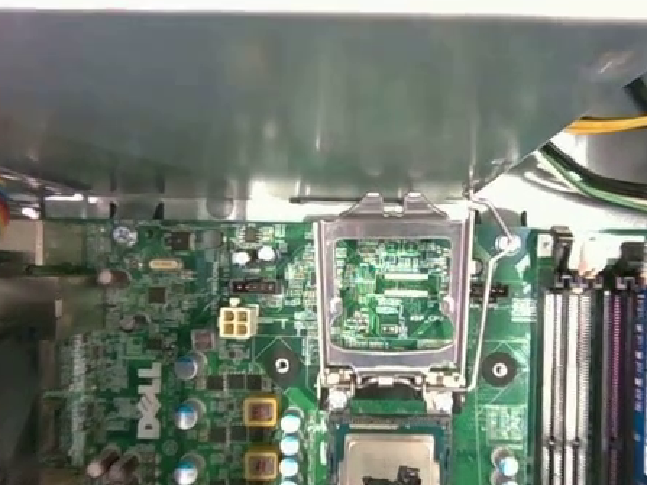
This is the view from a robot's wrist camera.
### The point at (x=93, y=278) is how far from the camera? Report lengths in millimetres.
It's 198mm away.

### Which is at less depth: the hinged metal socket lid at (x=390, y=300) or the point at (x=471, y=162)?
The point at (x=471, y=162) is closer to the camera.

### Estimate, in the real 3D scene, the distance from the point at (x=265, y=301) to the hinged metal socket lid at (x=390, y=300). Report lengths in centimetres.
Roughly 4.3cm in a straight line.

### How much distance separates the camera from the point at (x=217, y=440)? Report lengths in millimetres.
Maybe 199mm.

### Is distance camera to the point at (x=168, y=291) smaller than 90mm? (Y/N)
N

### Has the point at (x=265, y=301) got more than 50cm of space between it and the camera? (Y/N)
N

